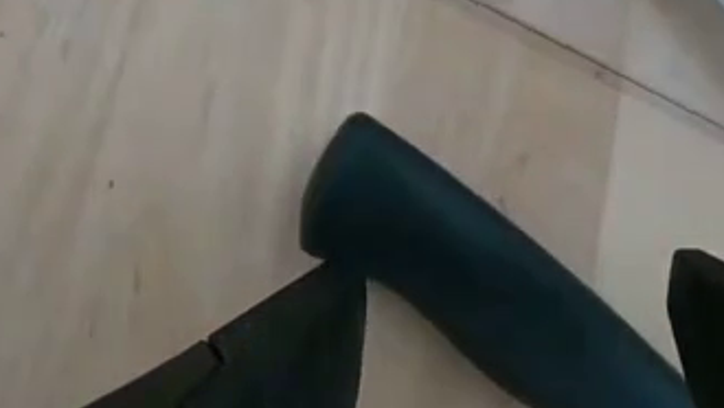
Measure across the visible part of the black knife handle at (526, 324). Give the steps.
True size ≈ 2.5 cm
Endpoints: (487, 375), (569, 272)
Size in the image = √((569 - 487)² + (375 - 272)²) = 132 px
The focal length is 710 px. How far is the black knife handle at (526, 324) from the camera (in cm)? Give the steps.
Distance = focal length × true size / size in the image = 710 × 2.5 / 132 = 13.4 cm
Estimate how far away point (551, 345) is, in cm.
13.3
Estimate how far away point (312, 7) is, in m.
0.141
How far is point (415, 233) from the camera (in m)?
0.128
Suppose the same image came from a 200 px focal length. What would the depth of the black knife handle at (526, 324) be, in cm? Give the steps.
Distance = focal length × true size / size in the image = 200 × 2.5 / 132 = 3.8 cm
